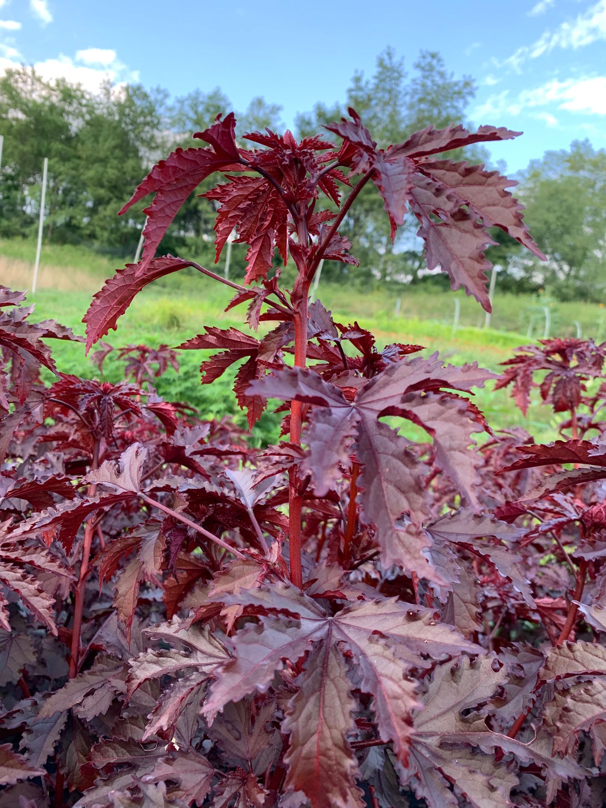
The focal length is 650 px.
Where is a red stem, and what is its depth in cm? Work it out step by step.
Position in the image: (82, 579)
Endpoints: (71, 678), (97, 440)
Size in the image = sqrt((97 - 71)^2 + (678 - 440)^2) = 239 px
True size: about 25.2 cm
Distance = focal length * true size / size in the image = 650 * 25.2 / 239 = 68.5 cm
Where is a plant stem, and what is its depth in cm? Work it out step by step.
Position in the image: (295, 440)
Endpoints: (295, 586), (303, 280)
Size in the image = sqrt((303 - 295)^2 + (586 - 280)^2) = 306 px
True size: about 24.8 cm
Distance = focal length * true size / size in the image = 650 * 24.8 / 306 = 52.7 cm
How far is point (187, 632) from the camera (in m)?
0.534
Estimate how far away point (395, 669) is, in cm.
41.9
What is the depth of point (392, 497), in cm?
41.3
